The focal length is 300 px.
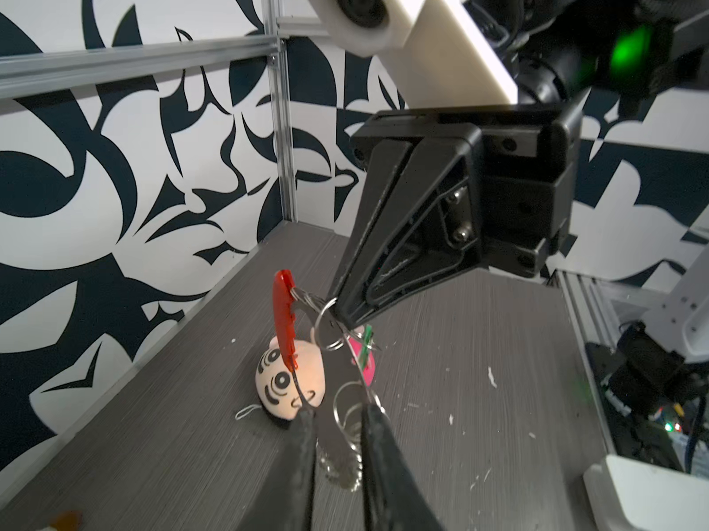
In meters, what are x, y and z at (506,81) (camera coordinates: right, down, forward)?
(0.059, -0.068, 0.118)

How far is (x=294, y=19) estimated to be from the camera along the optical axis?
617mm

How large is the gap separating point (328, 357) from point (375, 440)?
0.185ft

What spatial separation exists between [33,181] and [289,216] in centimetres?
60.3

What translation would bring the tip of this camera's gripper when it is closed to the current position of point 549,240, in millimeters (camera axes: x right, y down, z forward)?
(93, -58, 42)

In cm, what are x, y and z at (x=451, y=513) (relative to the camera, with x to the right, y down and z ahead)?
(11.8, 28.6, 38.7)

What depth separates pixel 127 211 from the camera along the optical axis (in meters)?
0.446

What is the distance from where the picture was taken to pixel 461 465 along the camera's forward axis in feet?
1.399

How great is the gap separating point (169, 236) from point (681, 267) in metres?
1.046

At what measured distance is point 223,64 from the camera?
0.550 metres

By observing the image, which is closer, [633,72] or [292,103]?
[633,72]

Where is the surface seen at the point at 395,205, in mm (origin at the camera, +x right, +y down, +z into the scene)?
(16, -23, 123)

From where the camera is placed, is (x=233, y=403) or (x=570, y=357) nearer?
(x=233, y=403)

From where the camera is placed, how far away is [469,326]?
0.612m

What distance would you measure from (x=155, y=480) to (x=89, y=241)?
12.54 inches

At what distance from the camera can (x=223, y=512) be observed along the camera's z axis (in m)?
0.364

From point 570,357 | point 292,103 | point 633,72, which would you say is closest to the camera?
point 633,72

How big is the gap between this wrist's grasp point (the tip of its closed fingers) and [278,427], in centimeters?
40.1

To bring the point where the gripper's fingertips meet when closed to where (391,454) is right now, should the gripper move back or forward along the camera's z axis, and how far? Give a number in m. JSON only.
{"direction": "back", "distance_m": 0.022}

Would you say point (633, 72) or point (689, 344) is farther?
point (689, 344)

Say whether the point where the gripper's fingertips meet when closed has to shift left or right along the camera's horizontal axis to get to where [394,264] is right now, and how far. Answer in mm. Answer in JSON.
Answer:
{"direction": "right", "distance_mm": 26}

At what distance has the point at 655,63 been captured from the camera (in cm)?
15.6

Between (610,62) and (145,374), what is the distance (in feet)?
2.121

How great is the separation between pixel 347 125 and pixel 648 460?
2.499 feet

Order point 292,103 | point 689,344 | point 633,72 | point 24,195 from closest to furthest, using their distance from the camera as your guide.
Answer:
point 633,72
point 24,195
point 689,344
point 292,103

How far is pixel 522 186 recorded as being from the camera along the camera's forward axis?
0.409ft

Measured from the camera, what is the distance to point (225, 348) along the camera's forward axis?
0.534 metres
